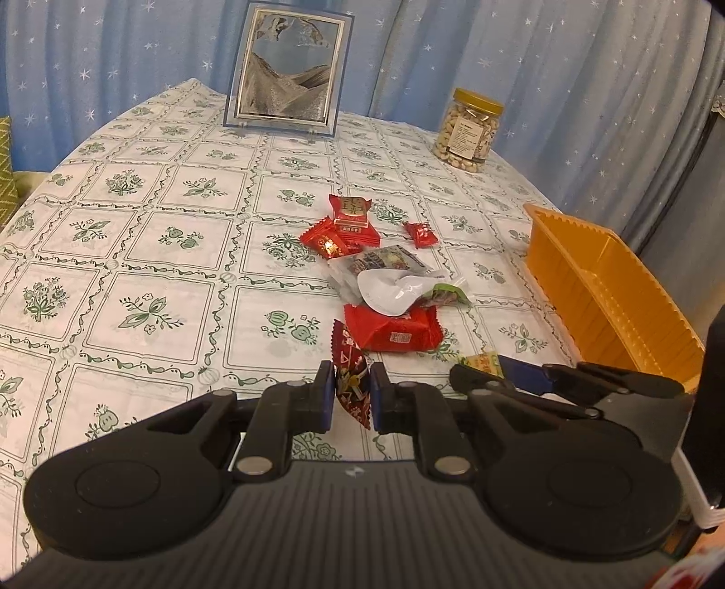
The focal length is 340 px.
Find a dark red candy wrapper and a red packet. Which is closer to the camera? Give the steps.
Dark red candy wrapper: pixel (349, 376), depth ≈ 14.0 cm
Red packet: pixel (394, 333), depth ≈ 21.6 cm
Depths: 14.0 < 21.6
Closer: dark red candy wrapper
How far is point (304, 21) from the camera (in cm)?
40.0
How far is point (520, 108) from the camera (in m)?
0.79
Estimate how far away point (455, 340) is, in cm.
25.4
